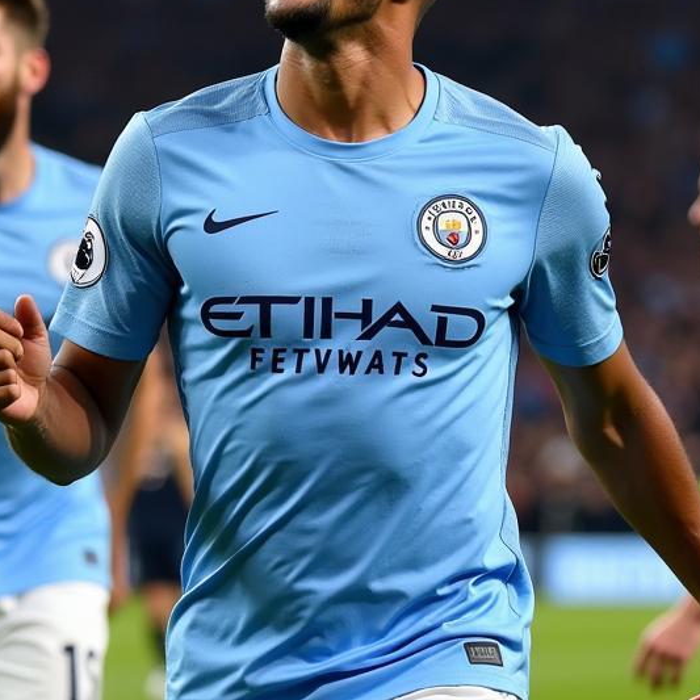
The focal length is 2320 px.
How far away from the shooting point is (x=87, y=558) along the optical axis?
6.41m

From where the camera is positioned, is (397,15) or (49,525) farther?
(49,525)

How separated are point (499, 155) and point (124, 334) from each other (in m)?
0.75

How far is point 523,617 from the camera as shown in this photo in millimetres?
4239

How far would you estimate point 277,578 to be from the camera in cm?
399

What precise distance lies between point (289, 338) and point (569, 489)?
23875 millimetres

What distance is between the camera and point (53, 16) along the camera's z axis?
124 feet

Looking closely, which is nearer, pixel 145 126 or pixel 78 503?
pixel 145 126

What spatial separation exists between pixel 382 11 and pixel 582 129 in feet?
105

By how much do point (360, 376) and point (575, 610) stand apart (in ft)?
67.1

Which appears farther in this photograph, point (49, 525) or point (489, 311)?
point (49, 525)

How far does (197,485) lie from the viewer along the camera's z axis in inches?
162

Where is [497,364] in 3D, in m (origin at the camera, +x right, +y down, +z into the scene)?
(0.26, 0.03, 4.15)

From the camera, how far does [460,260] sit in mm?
4032

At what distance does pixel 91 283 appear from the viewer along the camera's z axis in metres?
4.15

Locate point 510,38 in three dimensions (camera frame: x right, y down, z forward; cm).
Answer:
(261, -506, 3767)

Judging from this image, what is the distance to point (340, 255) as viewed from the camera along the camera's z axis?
157 inches

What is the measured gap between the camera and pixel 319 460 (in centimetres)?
397

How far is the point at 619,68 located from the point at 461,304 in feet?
109

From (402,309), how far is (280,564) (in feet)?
1.59

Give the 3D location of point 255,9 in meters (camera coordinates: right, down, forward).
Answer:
(-1.59, -5.72, 38.88)
